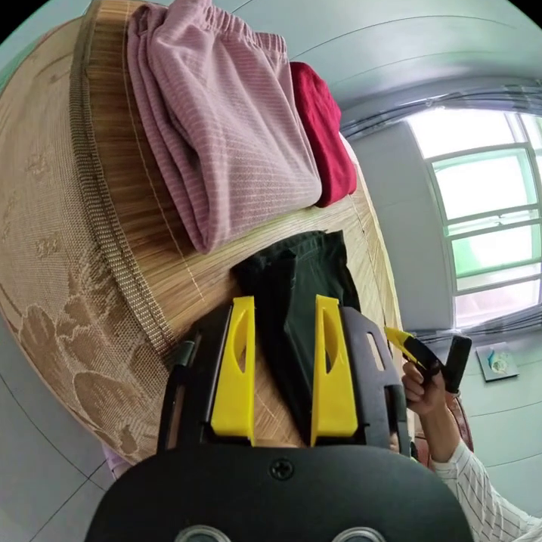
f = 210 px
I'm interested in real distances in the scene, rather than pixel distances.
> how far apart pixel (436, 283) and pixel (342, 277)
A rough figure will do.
Approx. 3.3 meters
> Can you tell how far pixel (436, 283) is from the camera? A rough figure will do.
Approx. 2.8 meters
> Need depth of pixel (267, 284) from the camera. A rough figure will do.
Approx. 0.3 meters
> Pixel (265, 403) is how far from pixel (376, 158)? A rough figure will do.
Approx. 3.5 meters
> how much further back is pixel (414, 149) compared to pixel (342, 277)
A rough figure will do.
Approx. 1.9 meters
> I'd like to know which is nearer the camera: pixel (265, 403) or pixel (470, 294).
Pixel (265, 403)
